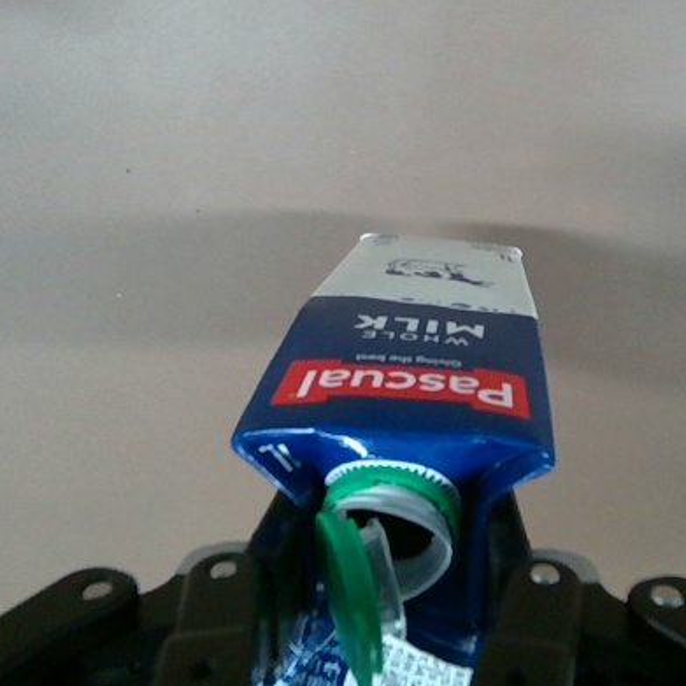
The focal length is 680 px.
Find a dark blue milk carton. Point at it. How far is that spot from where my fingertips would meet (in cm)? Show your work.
Where the fingertips would meet: at (397, 540), depth: about 16.4 cm
Dark blue milk carton: at (393, 416), depth: about 14.4 cm
Ahead = object depth - fingertip depth = 14.4 - 16.4 = -2.0 cm
Right of the fingertips: about 0.0 cm
Down from the fingertips: about -3.4 cm
Total distance = sqrt(ahead^2 + right^2 + down^2) = sqrt((-2.0)^2 + 0.0^2 + (-3.4)^2) = 3.9 cm
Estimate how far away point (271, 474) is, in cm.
14.1
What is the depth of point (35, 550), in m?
0.50
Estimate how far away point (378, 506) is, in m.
0.13
